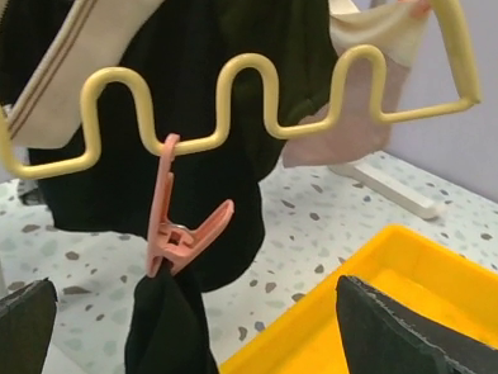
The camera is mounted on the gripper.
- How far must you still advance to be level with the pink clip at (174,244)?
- 4.1 centimeters
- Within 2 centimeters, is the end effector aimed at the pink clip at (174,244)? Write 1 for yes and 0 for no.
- 0
